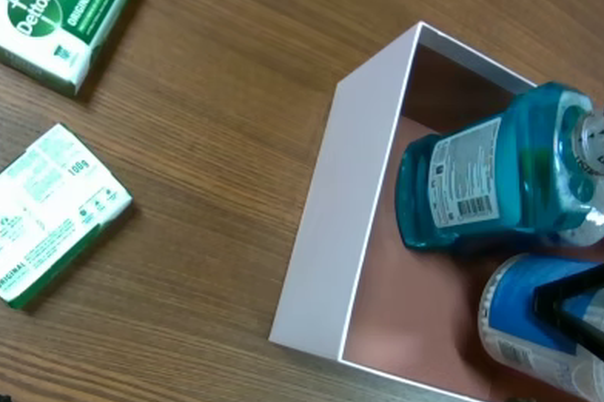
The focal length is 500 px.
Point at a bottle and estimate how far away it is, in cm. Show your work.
Position in the image: (498, 176)
Opposite edges: (512, 102), (568, 228)
Span in pixels = √((568 − 512)² + (228 − 102)²) = 138 px
Physical span ≈ 7.3 cm
Distance = focal length × physical span / span in pixels = 500 × 7.3 / 138 = 26.4 cm
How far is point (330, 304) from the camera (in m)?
0.260
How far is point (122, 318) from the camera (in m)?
0.295
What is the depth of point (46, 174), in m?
0.262
